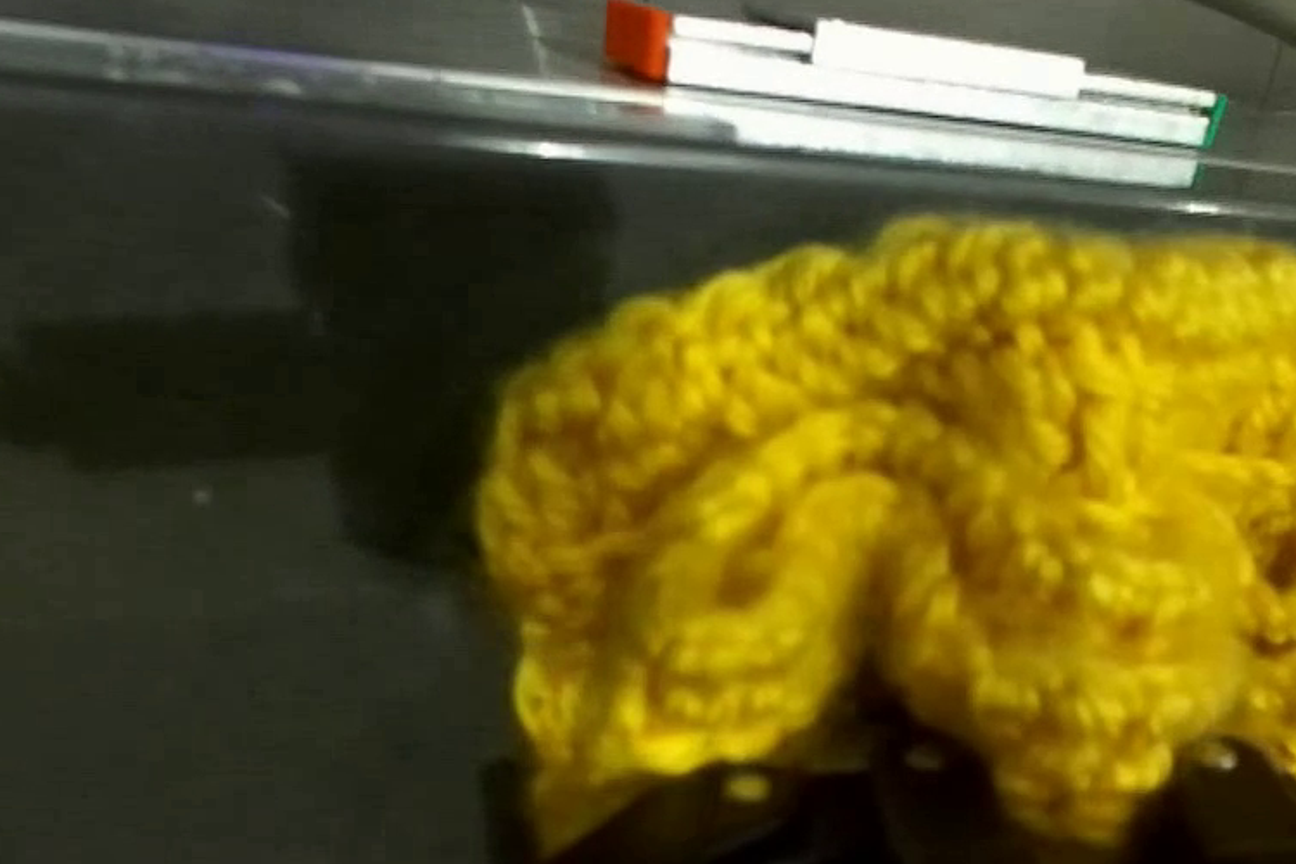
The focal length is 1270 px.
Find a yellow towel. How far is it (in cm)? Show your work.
Pixel: (991, 463)
Endpoints: (989, 223), (993, 767)
Size in pixels = sqrt((993 - 989)^2 + (767 - 223)^2) = 544 px
Physical size ≈ 5.8 cm
Distance from the camera = focal length * physical size / size in pixels = 1270 * 5.8 / 544 = 13.5 cm
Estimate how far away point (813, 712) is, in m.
0.130
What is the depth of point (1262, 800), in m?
0.119
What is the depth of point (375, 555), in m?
0.144
